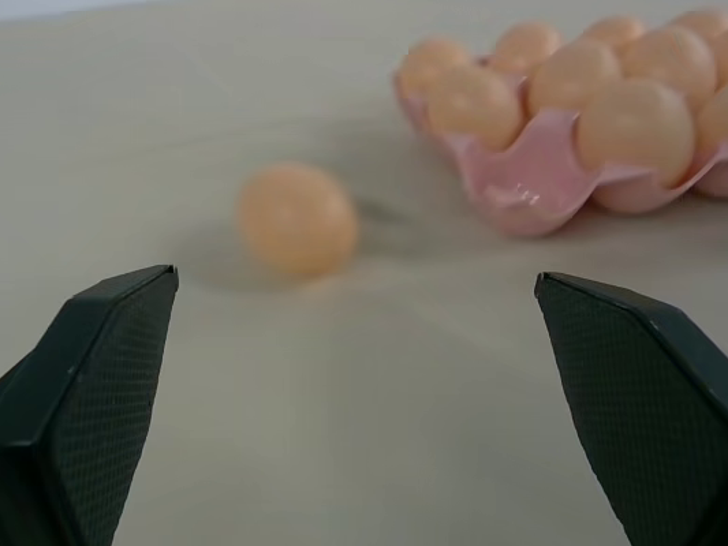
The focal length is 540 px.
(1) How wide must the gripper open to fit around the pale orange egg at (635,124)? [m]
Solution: 0.041 m
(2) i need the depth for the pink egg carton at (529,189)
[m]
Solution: 0.204 m
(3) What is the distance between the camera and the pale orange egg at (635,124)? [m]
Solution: 0.198 m
